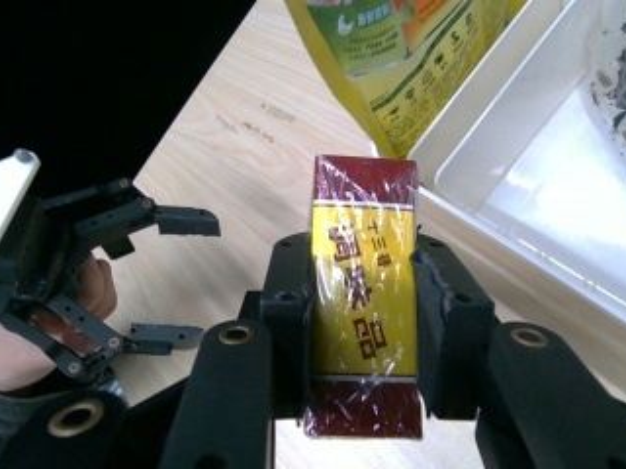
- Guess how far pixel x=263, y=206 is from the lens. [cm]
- 36.4 centimetres
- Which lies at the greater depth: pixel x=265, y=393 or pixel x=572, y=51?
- Pixel x=572, y=51
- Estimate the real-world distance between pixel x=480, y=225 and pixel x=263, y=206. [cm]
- 20.0 centimetres
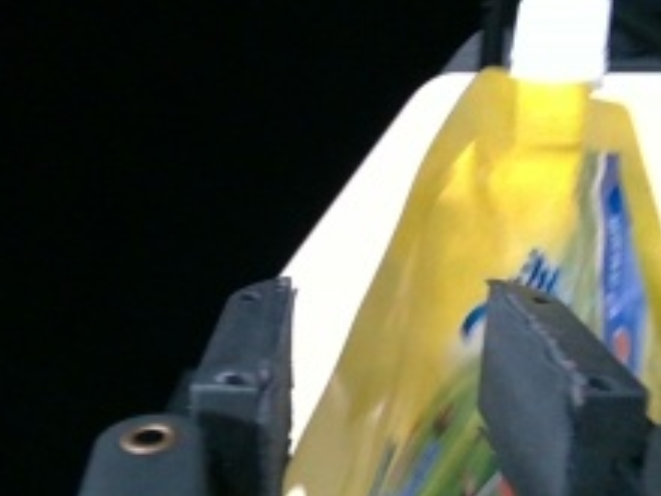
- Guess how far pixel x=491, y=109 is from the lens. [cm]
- 14.8 centimetres
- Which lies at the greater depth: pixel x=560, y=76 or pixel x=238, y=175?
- Pixel x=238, y=175
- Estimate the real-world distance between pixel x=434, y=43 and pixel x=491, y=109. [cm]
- 124.5 centimetres
